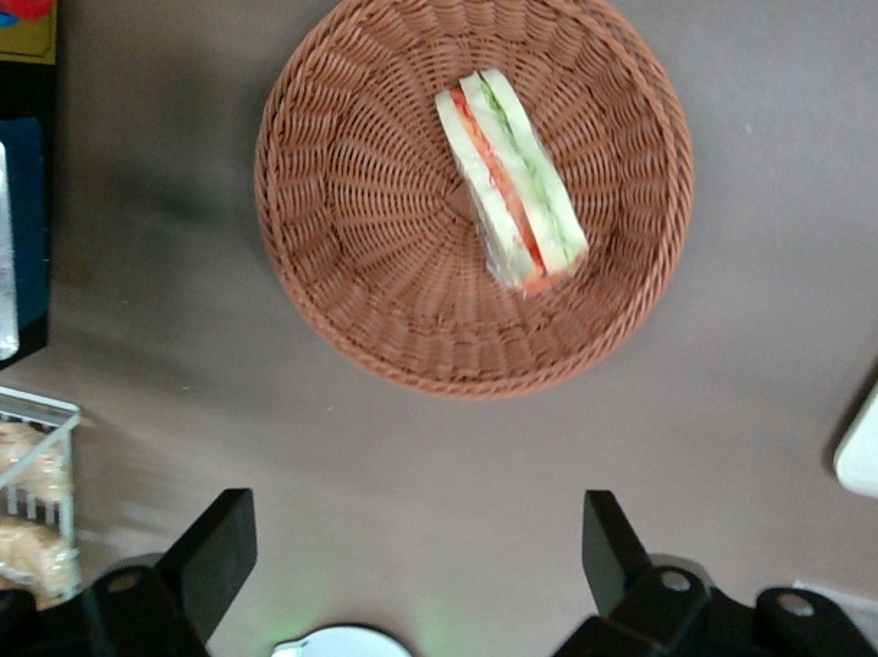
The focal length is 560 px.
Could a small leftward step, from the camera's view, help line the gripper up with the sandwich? no
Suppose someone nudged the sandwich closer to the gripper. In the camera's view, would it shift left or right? left
